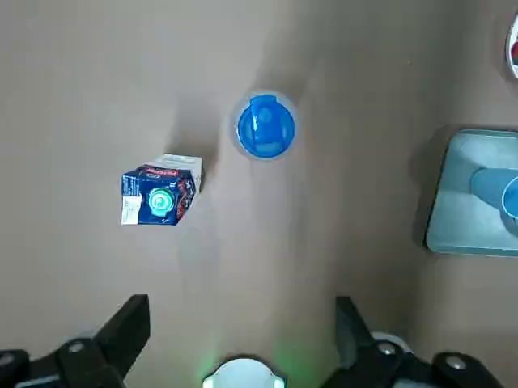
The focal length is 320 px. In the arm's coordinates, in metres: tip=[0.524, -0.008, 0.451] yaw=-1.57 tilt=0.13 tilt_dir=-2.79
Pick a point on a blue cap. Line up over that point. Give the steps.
Blue cap: pixel (267, 123)
Where the gripper would land: (249, 166)
Gap right in the image ≈ 0.022 m
Gap up in the image ≈ 0.082 m
Image right, in the arm's axes = (cos(yaw), sin(yaw)) = (cos(-1.57), sin(-1.57)) = (0.001, -1.000)
Image up, in the arm's axes = (-sin(yaw), cos(yaw)) = (1.000, 0.001)
Move = gap right · image right + gap up · image up = 0.022 · (0.001, -1.000) + 0.082 · (1.000, 0.001) = (0.082, -0.022) m
New position = tip + move = (0.524, -0.008) + (0.082, -0.022) = (0.606, -0.030) m
Length of the move = √(0.082² + (-0.022)²) = 0.085 m
Lined up to begin with (within 0.02 m)? 0.085 ≥ 0.02, so no
